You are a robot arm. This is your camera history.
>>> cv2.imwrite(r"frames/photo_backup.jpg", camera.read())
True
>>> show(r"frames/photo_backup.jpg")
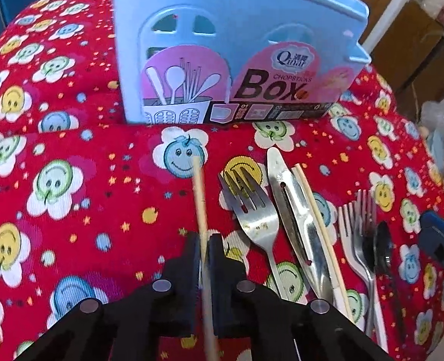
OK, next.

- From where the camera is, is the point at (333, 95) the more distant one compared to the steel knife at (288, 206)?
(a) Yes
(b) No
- a
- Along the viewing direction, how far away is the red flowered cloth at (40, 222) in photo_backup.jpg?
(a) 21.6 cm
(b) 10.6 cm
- b
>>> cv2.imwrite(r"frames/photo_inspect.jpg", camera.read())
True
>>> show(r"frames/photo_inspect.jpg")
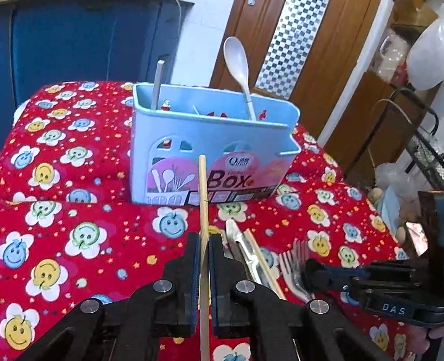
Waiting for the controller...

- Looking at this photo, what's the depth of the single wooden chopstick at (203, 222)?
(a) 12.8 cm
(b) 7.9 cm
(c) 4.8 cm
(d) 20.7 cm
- a
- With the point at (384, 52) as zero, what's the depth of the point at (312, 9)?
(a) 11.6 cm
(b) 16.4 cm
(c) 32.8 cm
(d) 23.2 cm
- b
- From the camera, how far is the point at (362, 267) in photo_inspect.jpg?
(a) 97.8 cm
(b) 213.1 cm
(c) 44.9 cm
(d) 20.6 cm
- d
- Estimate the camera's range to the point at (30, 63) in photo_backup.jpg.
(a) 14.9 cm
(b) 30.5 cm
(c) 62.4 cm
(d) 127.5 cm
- a
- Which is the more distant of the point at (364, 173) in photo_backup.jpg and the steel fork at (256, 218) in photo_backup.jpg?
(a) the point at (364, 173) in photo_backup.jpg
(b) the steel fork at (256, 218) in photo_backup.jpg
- a
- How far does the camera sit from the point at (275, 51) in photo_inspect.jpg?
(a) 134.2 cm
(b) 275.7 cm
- a
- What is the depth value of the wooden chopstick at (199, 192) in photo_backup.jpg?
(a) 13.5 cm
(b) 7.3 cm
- a
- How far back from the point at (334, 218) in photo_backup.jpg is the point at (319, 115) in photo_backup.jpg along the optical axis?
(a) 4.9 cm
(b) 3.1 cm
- a
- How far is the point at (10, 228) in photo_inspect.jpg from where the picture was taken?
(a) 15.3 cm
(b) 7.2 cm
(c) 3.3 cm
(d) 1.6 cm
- a
